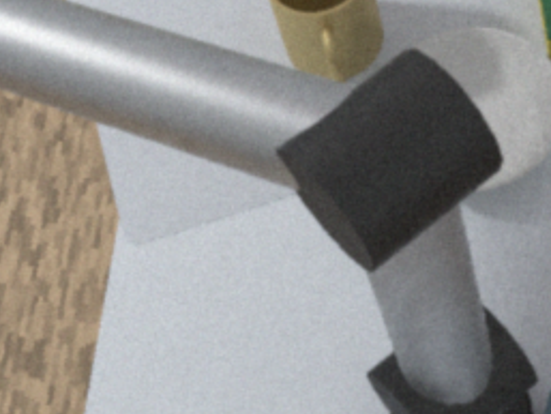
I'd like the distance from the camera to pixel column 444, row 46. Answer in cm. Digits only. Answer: 134
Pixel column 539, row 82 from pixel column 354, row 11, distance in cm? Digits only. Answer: 17
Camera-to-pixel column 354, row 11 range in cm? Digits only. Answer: 130
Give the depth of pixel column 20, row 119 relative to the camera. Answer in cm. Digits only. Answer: 244
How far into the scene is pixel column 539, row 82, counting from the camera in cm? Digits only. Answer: 132
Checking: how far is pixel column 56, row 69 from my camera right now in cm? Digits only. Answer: 92
